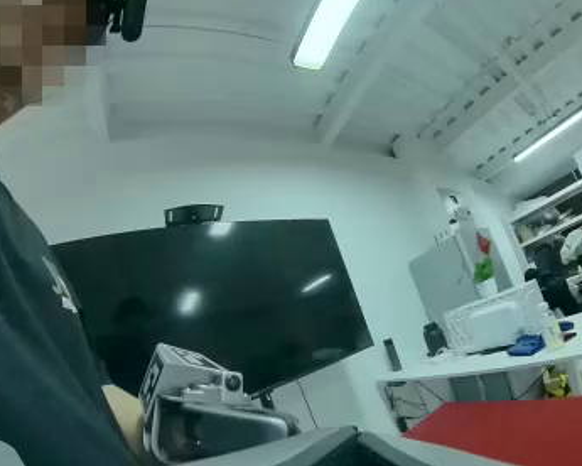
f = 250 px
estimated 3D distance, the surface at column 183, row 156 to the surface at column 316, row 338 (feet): 5.1
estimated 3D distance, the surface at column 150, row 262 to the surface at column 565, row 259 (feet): 8.8
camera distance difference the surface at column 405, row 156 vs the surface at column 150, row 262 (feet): 5.4
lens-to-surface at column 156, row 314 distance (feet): 2.8
